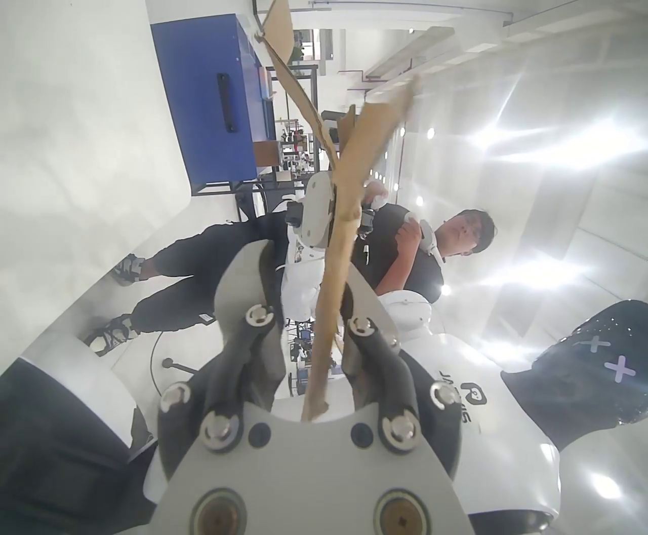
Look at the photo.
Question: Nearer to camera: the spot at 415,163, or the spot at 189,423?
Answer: Of the spot at 415,163 and the spot at 189,423, the camera is closer to the spot at 189,423.

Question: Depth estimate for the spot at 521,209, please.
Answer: The distance between the camera and the spot at 521,209 comes out to 12.9 ft.

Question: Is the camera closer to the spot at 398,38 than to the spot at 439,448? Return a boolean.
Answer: false

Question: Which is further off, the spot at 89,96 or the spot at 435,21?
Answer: For the spot at 89,96 versus the spot at 435,21, the deeper object is the spot at 435,21.

